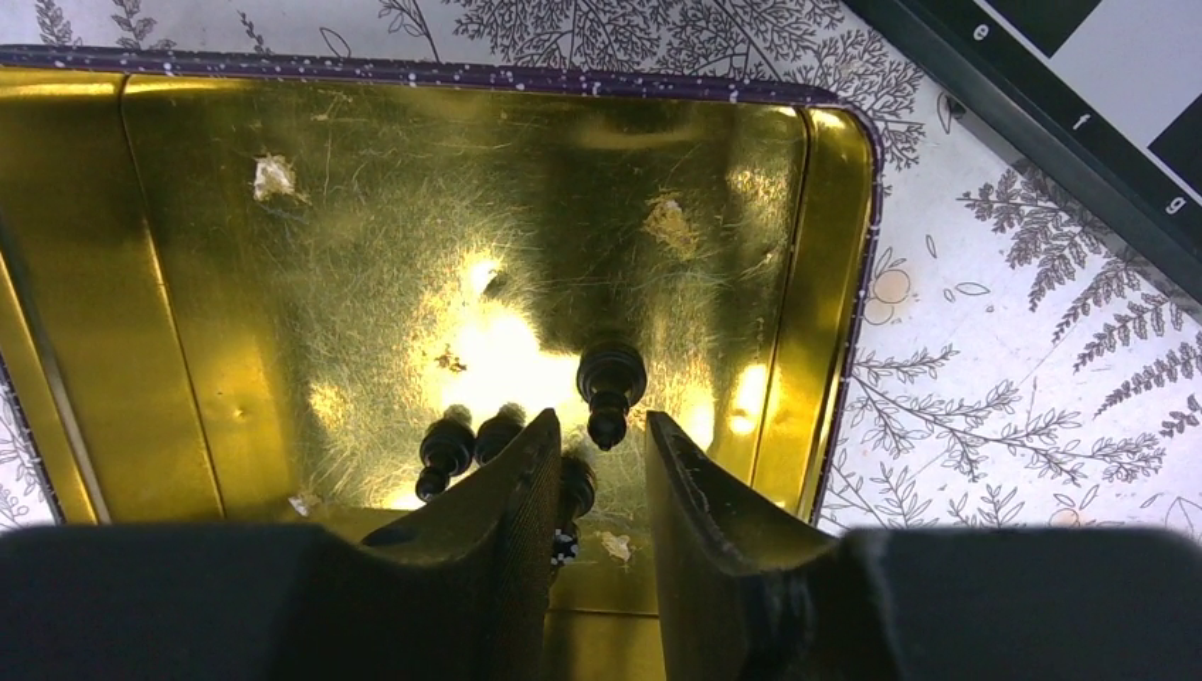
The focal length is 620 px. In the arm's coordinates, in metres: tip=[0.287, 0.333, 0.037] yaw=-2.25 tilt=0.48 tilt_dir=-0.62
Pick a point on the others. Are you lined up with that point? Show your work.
Others: at (445, 451)
Spot straight below the gripper: (603, 423)
Offset right in the image ~ -0.048 m
Offset up in the image ~ -0.022 m
Image right, in the arm's axes = (cos(yaw), sin(yaw)) = (cos(-2.25), sin(-2.25)) = (-0.628, -0.778)
Image up, in the arm's axes = (-sin(yaw), cos(yaw)) = (0.778, -0.628)
Move = offset right * image right + offset up * image up = -0.048 * (-0.628, -0.778) + (-0.022) * (0.778, -0.628) = (0.013, 0.051) m
New position = tip + move = (0.287, 0.333) + (0.013, 0.051) = (0.300, 0.384) m
Length of the move = sqrt(0.013**2 + 0.051**2) = 0.053 m
Lined up (within 0.02 m)? 0.053 >= 0.02, so no
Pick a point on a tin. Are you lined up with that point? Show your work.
Tin: at (284, 284)
Spot straight below the gripper: (603, 423)
Offset right in the image ~ -0.089 m
Offset up in the image ~ 0.027 m
Image right, in the arm's axes = (cos(yaw), sin(yaw)) = (cos(-2.25), sin(-2.25)) = (-0.628, -0.778)
Image up, in the arm's axes = (-sin(yaw), cos(yaw)) = (0.778, -0.628)
Move = offset right * image right + offset up * image up = -0.089 * (-0.628, -0.778) + 0.027 * (0.778, -0.628) = (0.077, 0.052) m
New position = tip + move = (0.287, 0.333) + (0.077, 0.052) = (0.364, 0.385) m
Length of the move = sqrt(0.077**2 + 0.052**2) = 0.093 m
Lined up (within 0.02 m)? 0.093 >= 0.02, so no
